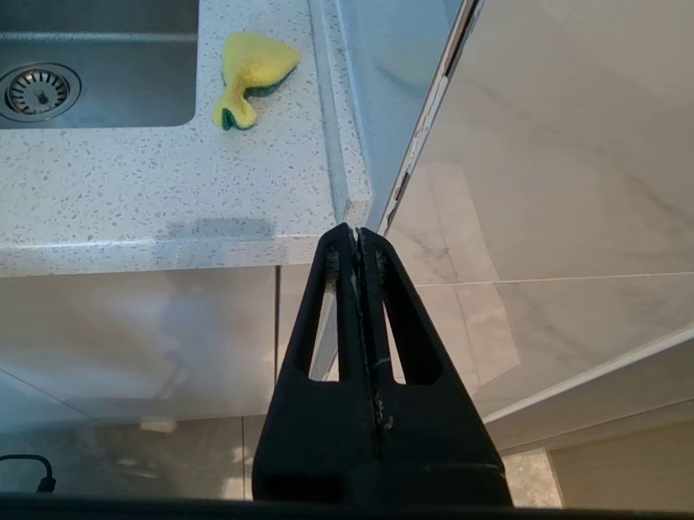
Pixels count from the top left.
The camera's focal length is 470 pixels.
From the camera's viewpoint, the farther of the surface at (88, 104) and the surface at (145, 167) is the surface at (88, 104).
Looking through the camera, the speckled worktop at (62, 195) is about 11.1 inches away.
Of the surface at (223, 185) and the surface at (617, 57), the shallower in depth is the surface at (617, 57).
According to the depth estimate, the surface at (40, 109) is 23.2 inches from the camera.
